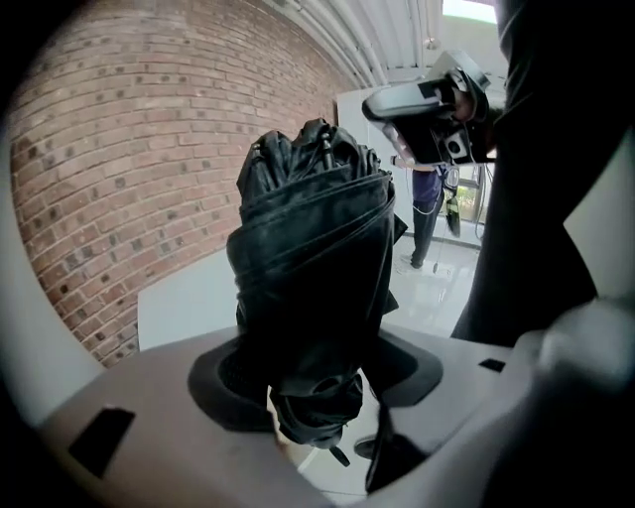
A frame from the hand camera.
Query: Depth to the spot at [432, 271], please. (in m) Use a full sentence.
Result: The estimated depth of the spot at [432, 271] from the camera is 1.631 meters.
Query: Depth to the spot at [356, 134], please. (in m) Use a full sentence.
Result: The estimated depth of the spot at [356, 134] from the camera is 1.230 meters.
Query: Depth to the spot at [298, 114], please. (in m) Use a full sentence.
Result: The estimated depth of the spot at [298, 114] from the camera is 0.864 meters.
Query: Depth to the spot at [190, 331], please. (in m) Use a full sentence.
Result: The estimated depth of the spot at [190, 331] from the camera is 0.263 meters.
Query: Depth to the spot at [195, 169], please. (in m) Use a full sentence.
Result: The estimated depth of the spot at [195, 169] from the camera is 0.473 meters.
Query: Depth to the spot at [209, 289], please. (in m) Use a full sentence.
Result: The estimated depth of the spot at [209, 289] from the camera is 0.406 meters.
